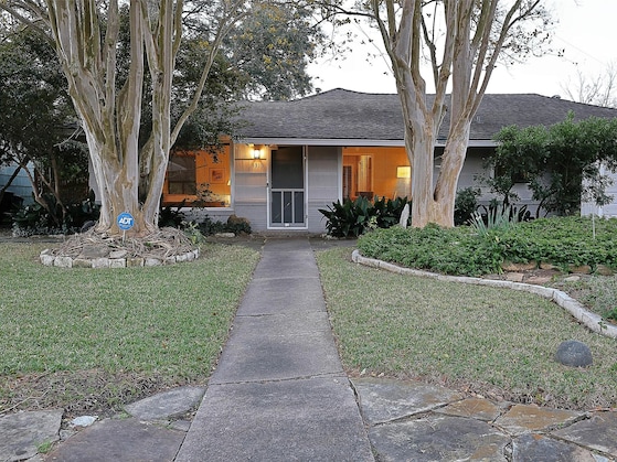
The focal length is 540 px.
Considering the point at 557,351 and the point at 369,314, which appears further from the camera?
the point at 369,314

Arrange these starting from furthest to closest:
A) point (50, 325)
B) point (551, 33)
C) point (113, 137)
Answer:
point (551, 33) → point (113, 137) → point (50, 325)

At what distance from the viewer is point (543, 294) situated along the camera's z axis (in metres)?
6.02

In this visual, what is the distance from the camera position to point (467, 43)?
9.39 meters

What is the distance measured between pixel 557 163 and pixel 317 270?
23.4 ft

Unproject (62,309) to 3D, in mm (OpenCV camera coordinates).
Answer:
(-2479, 790, 5519)

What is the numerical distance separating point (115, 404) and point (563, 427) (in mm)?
2611

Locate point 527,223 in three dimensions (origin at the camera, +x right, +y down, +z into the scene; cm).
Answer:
(410, -14, 1013)

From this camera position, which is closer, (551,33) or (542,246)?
(542,246)

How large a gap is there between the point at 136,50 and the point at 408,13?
4.58m

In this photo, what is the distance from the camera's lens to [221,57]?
12.1 meters

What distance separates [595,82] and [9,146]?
3362 centimetres

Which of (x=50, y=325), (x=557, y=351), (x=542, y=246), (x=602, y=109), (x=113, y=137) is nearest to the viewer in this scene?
(x=557, y=351)

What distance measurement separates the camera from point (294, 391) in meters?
3.48

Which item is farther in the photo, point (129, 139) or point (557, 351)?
point (129, 139)

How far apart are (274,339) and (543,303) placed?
114 inches

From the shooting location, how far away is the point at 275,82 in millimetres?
23055

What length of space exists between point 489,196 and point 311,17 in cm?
675

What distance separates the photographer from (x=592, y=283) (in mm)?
5809

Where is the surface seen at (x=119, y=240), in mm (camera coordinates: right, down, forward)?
(-3076, 162, 8915)

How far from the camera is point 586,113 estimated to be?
1517cm

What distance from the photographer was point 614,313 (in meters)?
4.79

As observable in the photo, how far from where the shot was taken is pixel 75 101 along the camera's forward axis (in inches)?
339
